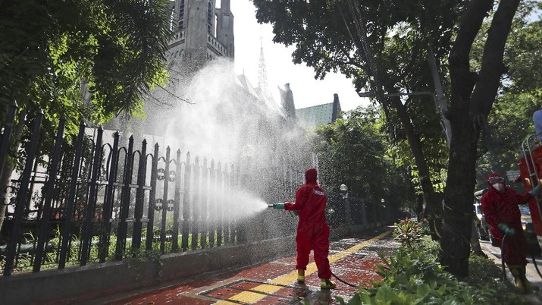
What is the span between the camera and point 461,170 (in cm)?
350

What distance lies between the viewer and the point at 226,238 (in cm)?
663

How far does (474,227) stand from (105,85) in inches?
340

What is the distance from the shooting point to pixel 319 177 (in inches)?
796

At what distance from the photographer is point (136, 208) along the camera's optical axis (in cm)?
466

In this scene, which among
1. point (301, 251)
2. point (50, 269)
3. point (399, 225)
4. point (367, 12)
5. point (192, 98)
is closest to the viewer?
point (50, 269)

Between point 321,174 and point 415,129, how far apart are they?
10073 millimetres

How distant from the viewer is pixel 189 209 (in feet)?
18.4

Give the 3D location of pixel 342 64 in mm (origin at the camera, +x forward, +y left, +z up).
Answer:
(12297, -2882, 3541)

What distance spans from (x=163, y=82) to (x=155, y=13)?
1786mm

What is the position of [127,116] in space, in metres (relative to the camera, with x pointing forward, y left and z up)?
(5.97, 2.81, 0.71)

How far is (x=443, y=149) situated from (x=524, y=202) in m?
7.52

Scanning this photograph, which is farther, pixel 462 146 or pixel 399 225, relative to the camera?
pixel 399 225

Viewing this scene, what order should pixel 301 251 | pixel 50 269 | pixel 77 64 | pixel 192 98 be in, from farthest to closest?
pixel 192 98
pixel 77 64
pixel 301 251
pixel 50 269

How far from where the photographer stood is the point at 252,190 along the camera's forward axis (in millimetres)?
7434

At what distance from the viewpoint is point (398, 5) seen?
29.5 feet

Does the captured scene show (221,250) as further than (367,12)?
No

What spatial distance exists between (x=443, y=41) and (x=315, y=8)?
419 cm

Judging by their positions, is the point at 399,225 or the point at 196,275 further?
the point at 399,225

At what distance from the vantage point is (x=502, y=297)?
2.78 meters

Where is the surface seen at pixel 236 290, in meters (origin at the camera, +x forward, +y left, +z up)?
(4.33, 0.49, -1.97)

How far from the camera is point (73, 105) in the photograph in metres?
6.21

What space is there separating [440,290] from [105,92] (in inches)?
238
